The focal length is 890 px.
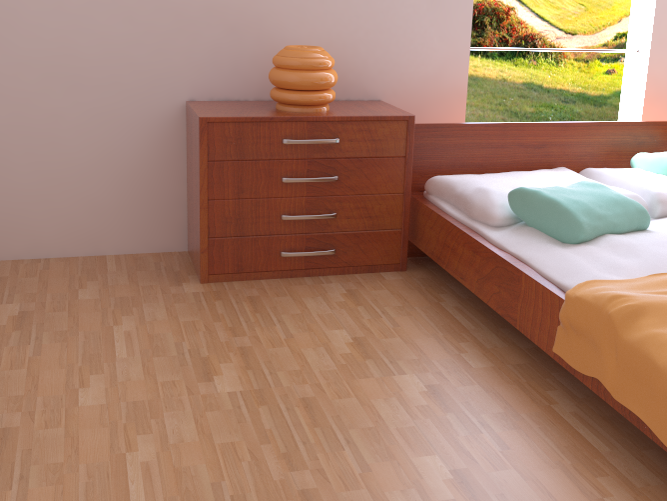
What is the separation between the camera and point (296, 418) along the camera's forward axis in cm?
233

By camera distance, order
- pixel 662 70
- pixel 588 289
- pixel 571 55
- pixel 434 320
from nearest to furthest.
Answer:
1. pixel 588 289
2. pixel 434 320
3. pixel 662 70
4. pixel 571 55

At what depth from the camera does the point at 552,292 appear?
2488 millimetres

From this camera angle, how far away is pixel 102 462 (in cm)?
210

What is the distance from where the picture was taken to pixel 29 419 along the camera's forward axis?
229 centimetres

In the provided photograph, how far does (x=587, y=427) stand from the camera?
91.6 inches

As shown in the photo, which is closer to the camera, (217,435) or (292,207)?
(217,435)

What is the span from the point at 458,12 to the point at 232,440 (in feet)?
7.28

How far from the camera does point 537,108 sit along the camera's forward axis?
6.17 m

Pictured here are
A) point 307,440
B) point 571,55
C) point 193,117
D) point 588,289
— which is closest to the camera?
point 307,440

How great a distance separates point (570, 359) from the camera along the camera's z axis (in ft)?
7.86

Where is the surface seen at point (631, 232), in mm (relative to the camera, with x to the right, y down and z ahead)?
(1018, -61, 3001)

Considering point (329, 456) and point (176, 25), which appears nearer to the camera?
point (329, 456)

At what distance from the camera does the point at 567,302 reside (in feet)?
7.85

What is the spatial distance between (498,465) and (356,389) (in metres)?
0.51

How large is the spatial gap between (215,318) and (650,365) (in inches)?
57.4

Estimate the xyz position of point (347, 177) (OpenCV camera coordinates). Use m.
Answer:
(0.06, -0.28, 3.34)

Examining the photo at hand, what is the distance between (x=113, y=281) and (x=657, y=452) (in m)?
1.99

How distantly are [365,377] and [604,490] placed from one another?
2.54ft

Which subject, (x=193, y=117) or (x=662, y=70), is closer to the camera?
(x=193, y=117)

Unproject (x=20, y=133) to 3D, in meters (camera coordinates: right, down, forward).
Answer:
(-1.18, -0.44, 3.36)

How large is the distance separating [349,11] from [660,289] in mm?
1792

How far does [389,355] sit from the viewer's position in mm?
2730
